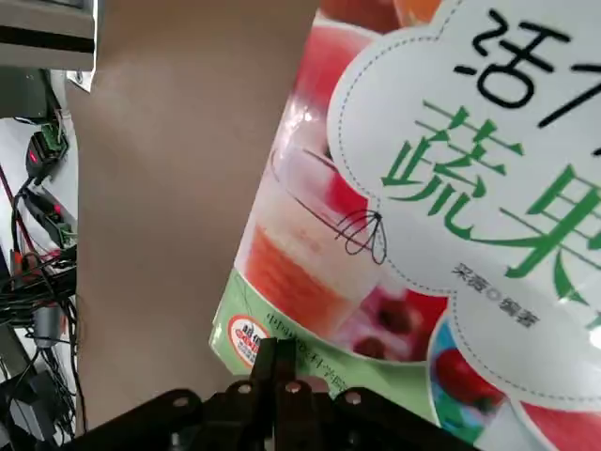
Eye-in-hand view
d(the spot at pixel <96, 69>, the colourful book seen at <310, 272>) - 25.0 cm.
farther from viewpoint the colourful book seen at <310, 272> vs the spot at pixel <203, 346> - The spot at pixel <203, 346>.
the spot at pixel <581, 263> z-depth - 9.1 cm.
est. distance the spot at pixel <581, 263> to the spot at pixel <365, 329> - 6.9 cm.
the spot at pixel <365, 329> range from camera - 13.2 cm.
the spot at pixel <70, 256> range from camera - 41.6 cm.
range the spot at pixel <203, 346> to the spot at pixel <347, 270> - 20.8 cm.
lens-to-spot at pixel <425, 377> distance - 12.2 cm.
